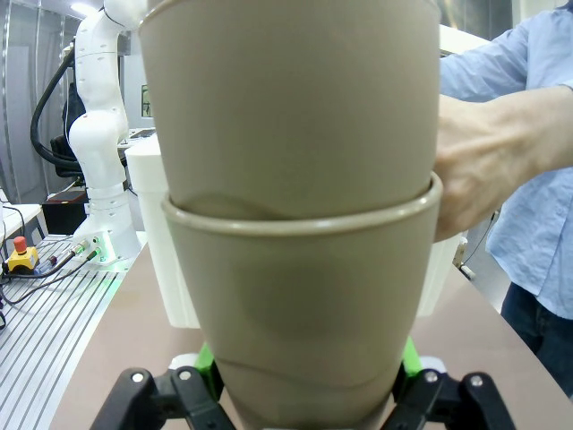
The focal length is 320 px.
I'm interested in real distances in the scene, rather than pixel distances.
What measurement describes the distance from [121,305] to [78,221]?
6.424 feet

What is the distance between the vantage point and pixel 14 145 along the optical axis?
9.136ft

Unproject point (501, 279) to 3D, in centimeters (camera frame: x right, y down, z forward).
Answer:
(175.7, 44.1, 217.9)

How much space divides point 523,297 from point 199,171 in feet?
2.436

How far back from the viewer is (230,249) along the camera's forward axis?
2.53 inches

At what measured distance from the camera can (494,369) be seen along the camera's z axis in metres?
0.322

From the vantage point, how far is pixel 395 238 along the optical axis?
6.4 centimetres

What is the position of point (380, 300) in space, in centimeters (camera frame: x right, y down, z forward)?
(2.2, 1.7, 7.1)

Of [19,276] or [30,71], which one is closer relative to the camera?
[19,276]

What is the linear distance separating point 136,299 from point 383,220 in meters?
0.470

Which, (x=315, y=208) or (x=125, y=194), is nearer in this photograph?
(x=315, y=208)

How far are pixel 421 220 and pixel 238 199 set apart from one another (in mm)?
40

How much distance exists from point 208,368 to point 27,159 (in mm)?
4538

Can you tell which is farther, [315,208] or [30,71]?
[30,71]

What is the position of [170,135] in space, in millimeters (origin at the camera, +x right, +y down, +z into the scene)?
(-25, -19, 63)

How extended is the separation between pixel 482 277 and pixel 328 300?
105.58 inches

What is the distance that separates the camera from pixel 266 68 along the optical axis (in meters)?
0.050

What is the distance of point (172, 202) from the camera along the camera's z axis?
2.92 inches

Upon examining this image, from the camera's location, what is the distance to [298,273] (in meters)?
0.064

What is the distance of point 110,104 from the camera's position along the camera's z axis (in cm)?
67.1

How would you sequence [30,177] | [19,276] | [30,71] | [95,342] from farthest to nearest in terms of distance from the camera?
[30,177], [30,71], [19,276], [95,342]

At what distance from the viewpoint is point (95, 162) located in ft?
2.153

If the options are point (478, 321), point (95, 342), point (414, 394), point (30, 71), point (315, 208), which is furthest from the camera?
point (30, 71)
